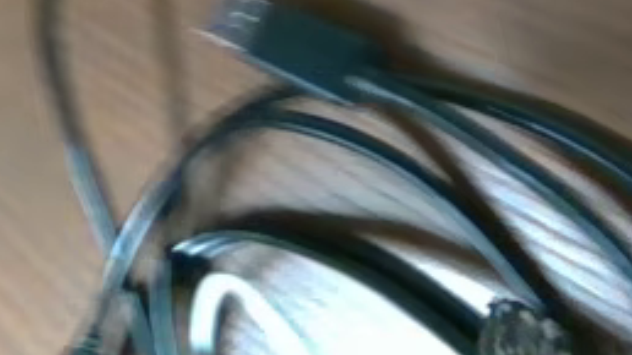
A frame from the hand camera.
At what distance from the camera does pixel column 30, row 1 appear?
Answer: 8.7 inches from the camera.
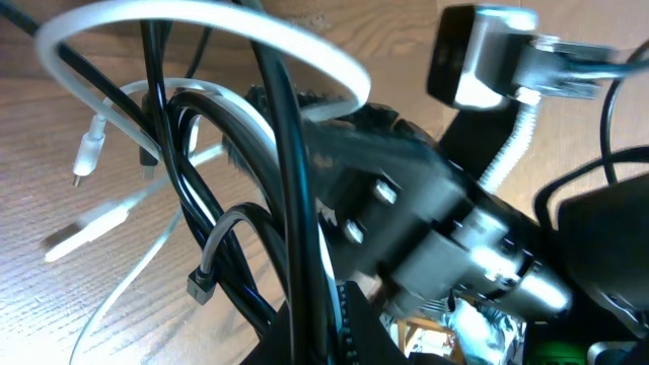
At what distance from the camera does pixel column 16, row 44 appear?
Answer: 7.1 inches from the camera.
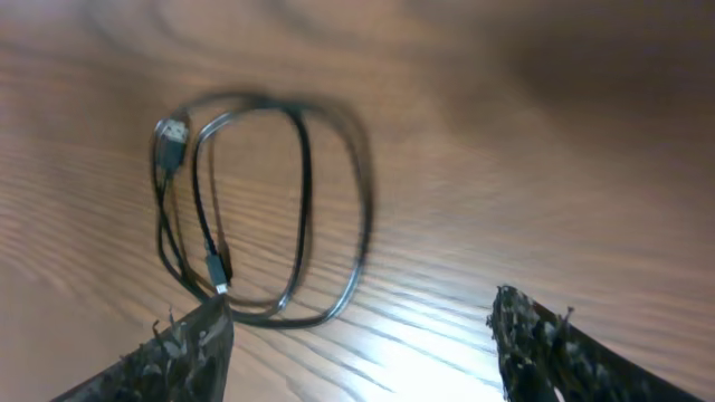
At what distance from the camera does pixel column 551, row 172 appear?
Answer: 6.4 inches from the camera.
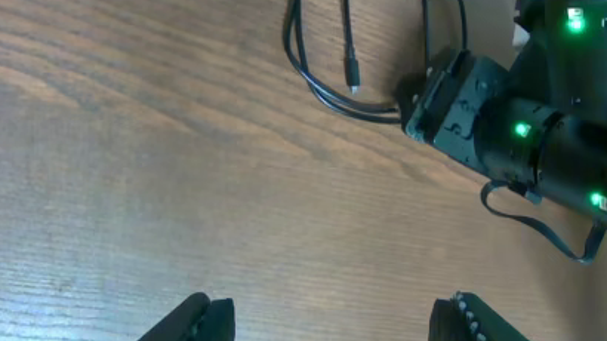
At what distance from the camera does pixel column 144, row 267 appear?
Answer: 12.8 inches from the camera.
